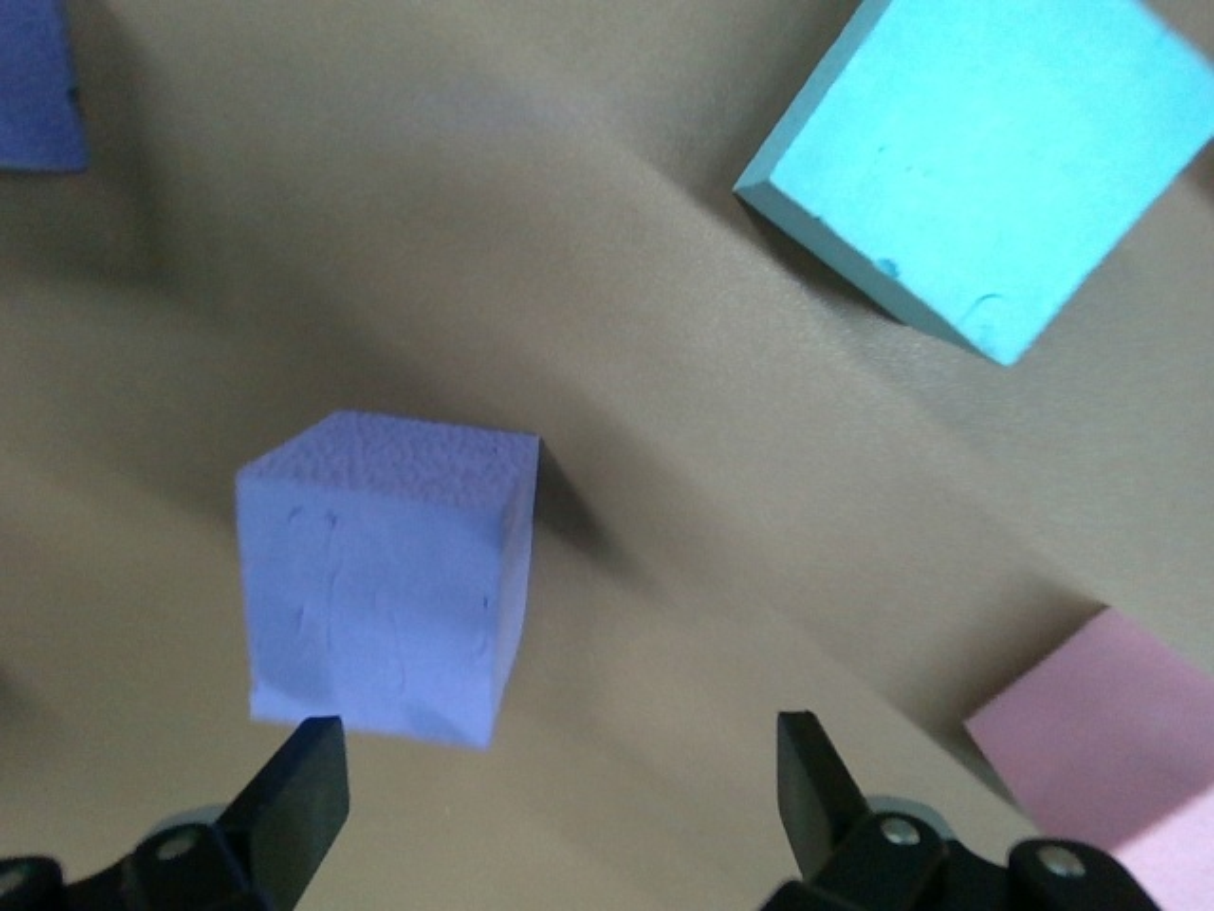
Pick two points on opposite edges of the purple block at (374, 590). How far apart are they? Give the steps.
Physical size ≈ 8.2 cm
Edge pixels: (358, 728), (396, 417)
Size in pixels = √((396 - 358)² + (728 - 417)²) = 313 px
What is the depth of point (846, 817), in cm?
11.3
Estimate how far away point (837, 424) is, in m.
0.21
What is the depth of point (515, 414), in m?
0.21
